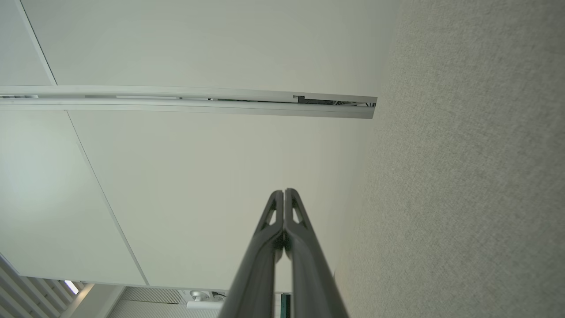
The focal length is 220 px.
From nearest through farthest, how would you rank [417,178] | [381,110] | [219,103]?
[417,178] < [381,110] < [219,103]

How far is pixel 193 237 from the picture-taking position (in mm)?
1057

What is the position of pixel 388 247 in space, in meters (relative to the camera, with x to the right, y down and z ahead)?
(0.147, 0.100, 0.301)

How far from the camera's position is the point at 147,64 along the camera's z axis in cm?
65.2

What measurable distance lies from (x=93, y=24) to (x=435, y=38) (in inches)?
33.53

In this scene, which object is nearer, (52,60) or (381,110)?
(381,110)

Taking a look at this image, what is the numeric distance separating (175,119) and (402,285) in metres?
0.777

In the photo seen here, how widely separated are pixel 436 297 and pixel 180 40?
786mm

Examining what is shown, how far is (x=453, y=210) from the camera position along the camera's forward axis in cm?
18.0

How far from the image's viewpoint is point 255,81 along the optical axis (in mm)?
668

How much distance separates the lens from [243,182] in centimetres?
86.3

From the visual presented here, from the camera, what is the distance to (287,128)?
2.405 feet

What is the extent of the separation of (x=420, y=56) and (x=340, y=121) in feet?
1.540

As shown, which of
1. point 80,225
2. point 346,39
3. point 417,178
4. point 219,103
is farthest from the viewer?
point 80,225

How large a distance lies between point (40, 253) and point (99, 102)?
1200 mm

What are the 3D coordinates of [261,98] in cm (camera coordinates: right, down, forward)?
(-6.8, -24.7, 69.2)

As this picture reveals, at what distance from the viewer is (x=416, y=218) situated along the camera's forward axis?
9.09 inches

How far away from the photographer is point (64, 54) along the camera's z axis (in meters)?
0.641

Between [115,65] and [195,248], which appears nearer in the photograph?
[115,65]

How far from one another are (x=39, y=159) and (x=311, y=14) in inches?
46.47

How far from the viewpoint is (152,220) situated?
1012 mm

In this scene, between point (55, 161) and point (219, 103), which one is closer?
point (219, 103)

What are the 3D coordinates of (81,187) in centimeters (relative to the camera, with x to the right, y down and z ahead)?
(-88.3, 5.3, 92.9)
